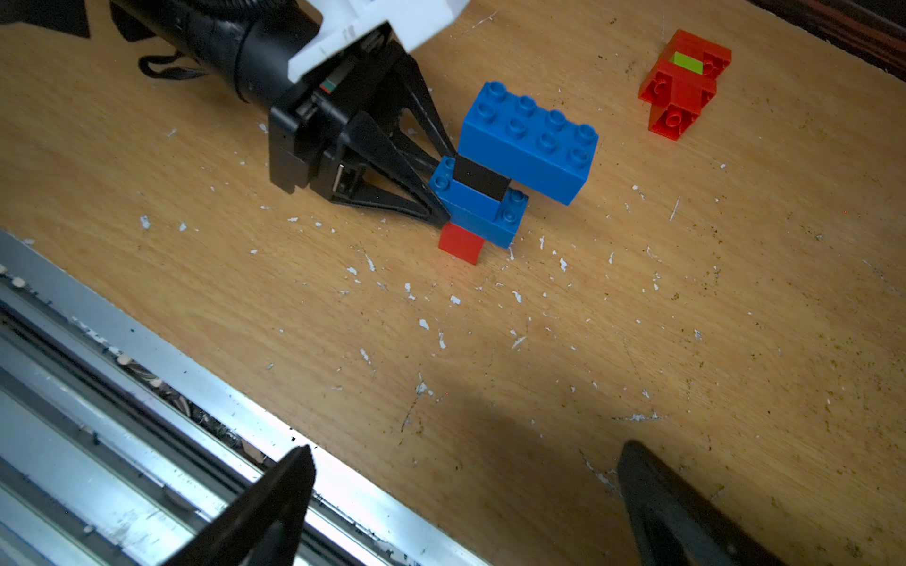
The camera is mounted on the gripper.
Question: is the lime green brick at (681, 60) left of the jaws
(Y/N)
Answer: N

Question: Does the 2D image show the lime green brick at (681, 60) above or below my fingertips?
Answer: above

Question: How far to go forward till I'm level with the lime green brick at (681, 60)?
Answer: 32.4 centimetres

